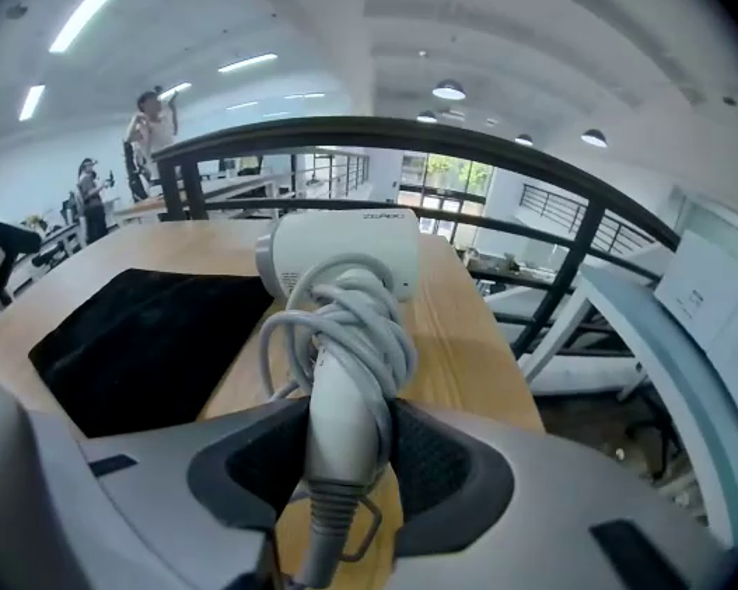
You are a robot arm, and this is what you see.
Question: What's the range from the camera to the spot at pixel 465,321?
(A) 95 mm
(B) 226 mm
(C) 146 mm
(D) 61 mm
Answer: (B) 226 mm

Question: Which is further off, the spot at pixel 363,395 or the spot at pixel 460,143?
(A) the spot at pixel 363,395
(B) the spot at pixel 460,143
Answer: (B) the spot at pixel 460,143

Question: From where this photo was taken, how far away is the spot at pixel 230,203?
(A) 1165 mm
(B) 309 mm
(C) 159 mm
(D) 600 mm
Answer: (D) 600 mm

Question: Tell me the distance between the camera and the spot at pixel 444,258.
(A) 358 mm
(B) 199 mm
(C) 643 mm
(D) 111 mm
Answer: (A) 358 mm

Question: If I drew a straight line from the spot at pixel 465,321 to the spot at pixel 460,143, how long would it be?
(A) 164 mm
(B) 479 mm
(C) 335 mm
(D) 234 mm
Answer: (B) 479 mm

